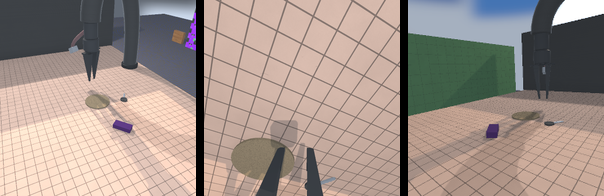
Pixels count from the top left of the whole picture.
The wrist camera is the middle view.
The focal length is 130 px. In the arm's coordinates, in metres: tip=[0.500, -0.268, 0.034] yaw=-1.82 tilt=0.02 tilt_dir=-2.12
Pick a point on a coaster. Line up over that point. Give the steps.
Coaster: pixel (259, 157)
Where the gripper would land: (298, 120)
Offset right in the image ≈ -0.059 m
Offset up in the image ≈ -0.069 m
Image right, in the arm's axes = (cos(yaw), sin(yaw)) = (cos(-1.82), sin(-1.82)) = (-0.247, -0.969)
Image up, in the arm's axes = (-sin(yaw), cos(yaw)) = (0.969, -0.247)
Move = offset right * image right + offset up * image up = -0.059 * (-0.247, -0.969) + (-0.069) * (0.969, -0.247) = (-0.052, 0.074) m
Target = tip + move = (0.500, -0.268) + (-0.052, 0.074) = (0.448, -0.194) m
Distance to move = sqrt((-0.052)^2 + 0.074^2) = 0.090 m
Lined up before the move (within 0.02 m)? 0.090 >= 0.02, so no
